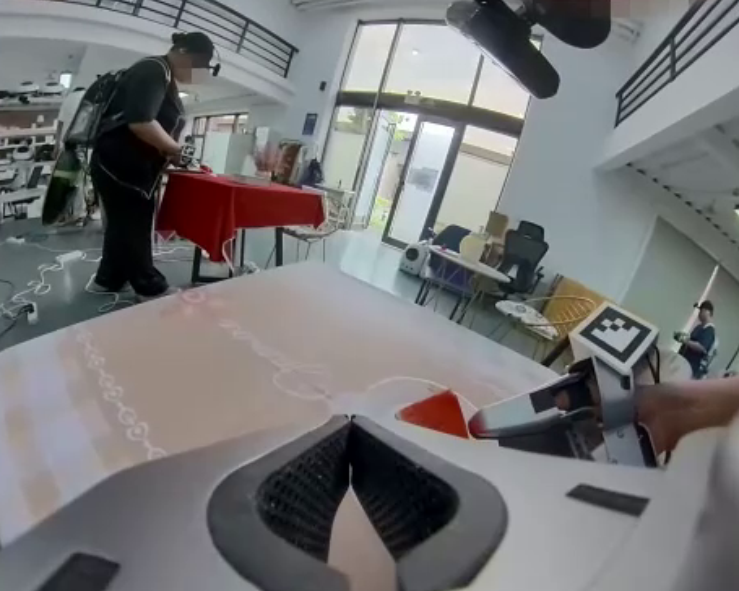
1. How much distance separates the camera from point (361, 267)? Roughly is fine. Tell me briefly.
3.0 m, roughly.
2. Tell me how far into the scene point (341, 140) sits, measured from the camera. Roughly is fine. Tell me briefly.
Maybe 4.4 m.
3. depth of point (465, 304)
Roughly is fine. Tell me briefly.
Around 1.8 m.
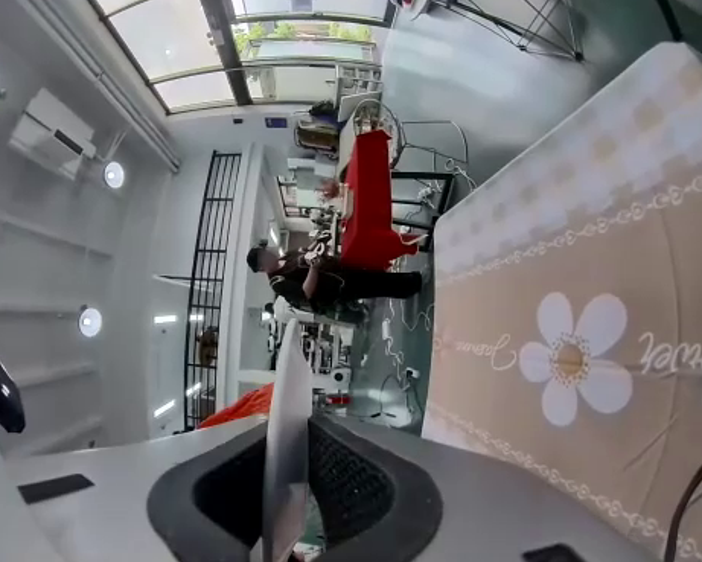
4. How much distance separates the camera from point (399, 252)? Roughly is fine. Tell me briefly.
1.4 m, roughly.
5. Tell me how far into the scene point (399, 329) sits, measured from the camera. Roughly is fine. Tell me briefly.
Maybe 2.5 m.
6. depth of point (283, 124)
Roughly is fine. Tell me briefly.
Around 4.2 m.
